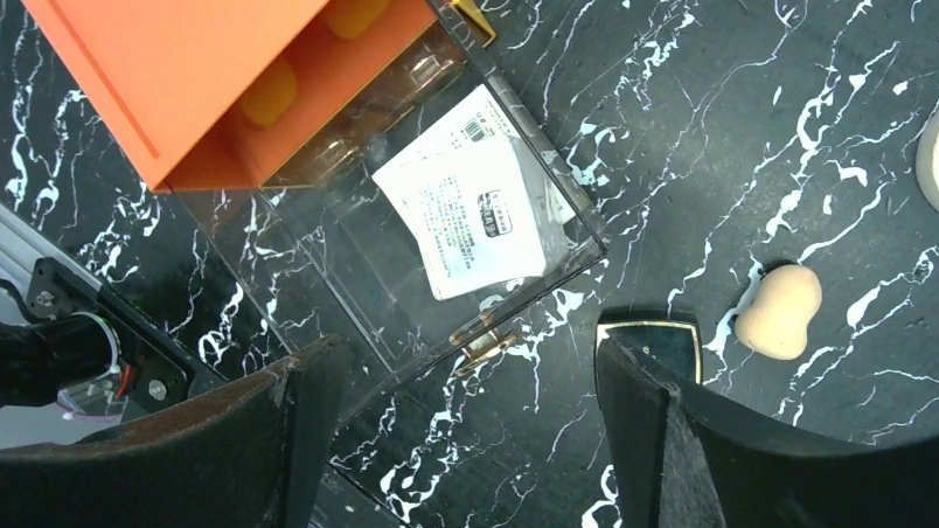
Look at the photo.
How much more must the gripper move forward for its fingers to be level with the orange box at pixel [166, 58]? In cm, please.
about 14.4 centimeters
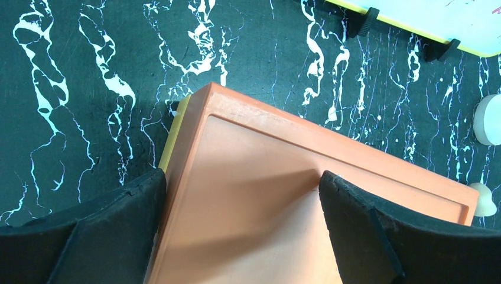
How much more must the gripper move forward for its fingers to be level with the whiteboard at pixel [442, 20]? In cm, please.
about 23.7 centimeters
